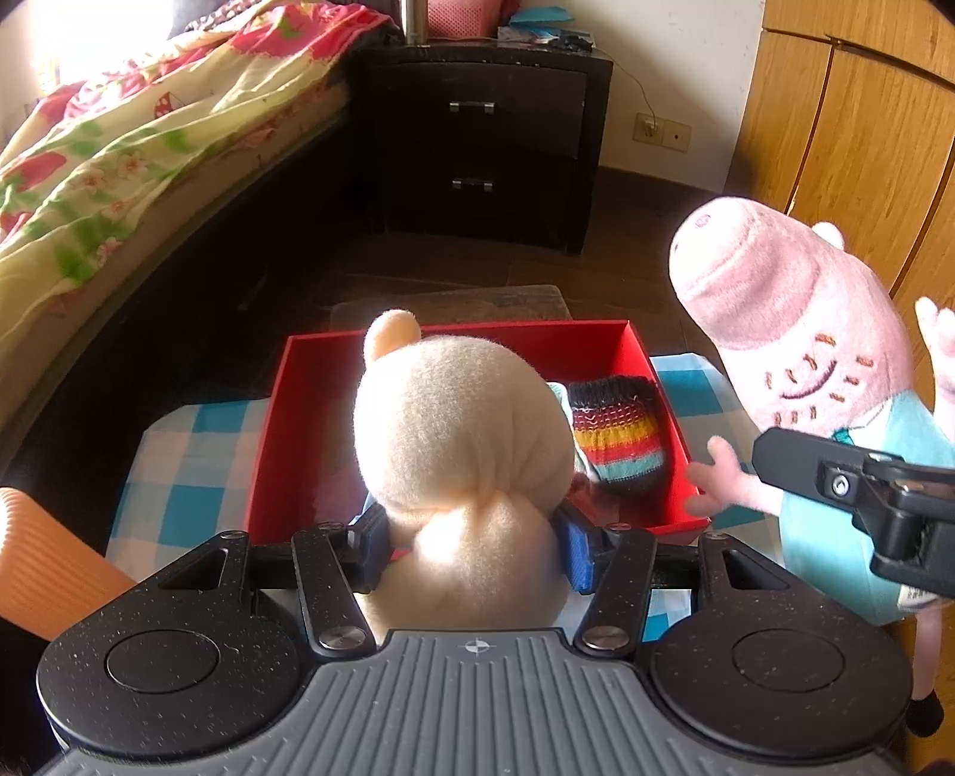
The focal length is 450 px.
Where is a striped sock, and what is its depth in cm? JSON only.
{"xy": [615, 410], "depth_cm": 28.0}
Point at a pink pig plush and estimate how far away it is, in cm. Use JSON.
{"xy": [807, 332], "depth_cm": 9.4}
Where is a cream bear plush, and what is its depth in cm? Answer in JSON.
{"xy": [462, 437], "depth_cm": 10.6}
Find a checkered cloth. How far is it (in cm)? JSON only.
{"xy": [187, 486], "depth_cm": 31.3}
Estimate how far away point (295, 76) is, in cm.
58.7
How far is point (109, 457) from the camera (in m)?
0.386
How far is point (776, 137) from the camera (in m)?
0.753
